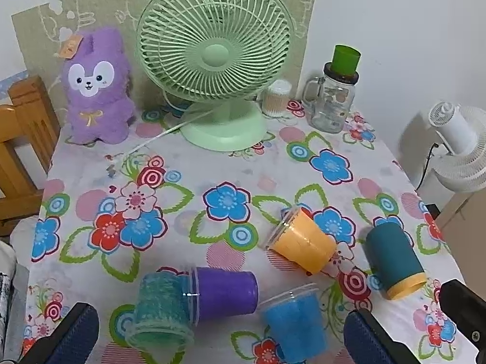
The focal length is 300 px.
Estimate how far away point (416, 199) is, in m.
0.494
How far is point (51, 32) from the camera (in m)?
0.414
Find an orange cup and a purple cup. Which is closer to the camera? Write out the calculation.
Orange cup: at (297, 238), depth ≈ 36.7 cm
Purple cup: at (217, 292), depth ≈ 32.0 cm
Comparison: 32.0 < 36.7
Closer: purple cup
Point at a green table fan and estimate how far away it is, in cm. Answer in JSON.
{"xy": [215, 33], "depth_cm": 31.6}
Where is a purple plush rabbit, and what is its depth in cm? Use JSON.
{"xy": [94, 79], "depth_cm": 45.2}
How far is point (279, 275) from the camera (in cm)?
40.0
